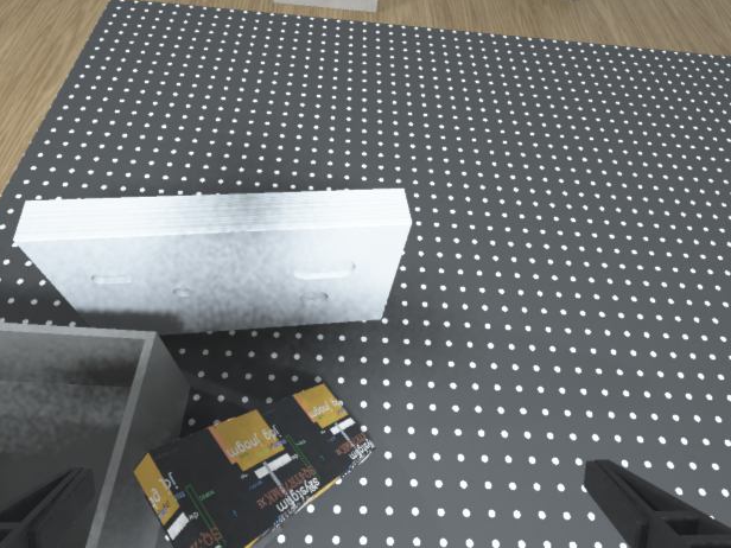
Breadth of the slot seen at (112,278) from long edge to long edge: 0.008 m
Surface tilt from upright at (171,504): 46°
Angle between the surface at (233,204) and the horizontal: 0°
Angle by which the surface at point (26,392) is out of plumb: 90°
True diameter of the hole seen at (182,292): 0.009 m
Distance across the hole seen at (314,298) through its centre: 0.015 m
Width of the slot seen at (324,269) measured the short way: 0.016 m
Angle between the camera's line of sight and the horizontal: 58°
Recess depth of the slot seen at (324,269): 0.003 m
